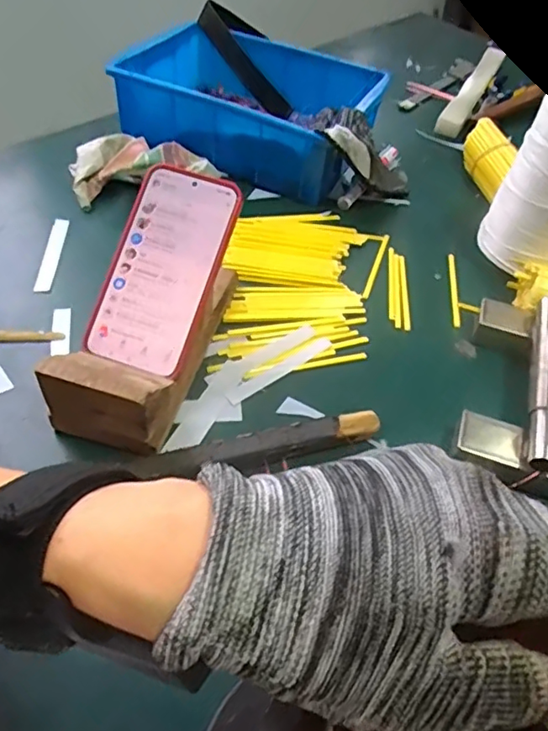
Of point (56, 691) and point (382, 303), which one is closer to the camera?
point (56, 691)

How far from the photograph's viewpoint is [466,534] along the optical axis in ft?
0.469

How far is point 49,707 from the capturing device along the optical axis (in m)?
0.316

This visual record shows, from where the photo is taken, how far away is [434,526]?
0.146m

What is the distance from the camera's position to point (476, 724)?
0.470 feet

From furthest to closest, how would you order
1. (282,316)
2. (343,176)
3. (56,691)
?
(343,176) → (282,316) → (56,691)

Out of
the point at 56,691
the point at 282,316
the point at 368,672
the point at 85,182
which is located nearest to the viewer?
the point at 368,672

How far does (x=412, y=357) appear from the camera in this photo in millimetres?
510

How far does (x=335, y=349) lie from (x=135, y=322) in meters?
0.172

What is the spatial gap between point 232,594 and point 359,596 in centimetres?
3.1

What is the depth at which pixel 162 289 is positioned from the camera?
0.447 m

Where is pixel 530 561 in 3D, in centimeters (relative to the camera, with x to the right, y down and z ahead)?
(6.3, 4.8, 14.0)

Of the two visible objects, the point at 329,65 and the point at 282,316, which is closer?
the point at 282,316

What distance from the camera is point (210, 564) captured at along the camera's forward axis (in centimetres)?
13.8

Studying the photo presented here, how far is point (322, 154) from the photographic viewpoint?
60.7 centimetres

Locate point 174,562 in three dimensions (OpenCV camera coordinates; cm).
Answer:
(-2.6, 5.1, 14.9)

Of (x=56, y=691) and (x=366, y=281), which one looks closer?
(x=56, y=691)

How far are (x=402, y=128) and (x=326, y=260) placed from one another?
0.343 meters

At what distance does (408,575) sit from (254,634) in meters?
0.041

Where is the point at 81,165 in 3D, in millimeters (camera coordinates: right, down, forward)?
(-206, -214, 612)

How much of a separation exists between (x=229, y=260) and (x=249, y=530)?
435 mm

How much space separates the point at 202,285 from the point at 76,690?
0.907ft

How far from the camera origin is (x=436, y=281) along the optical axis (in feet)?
1.899
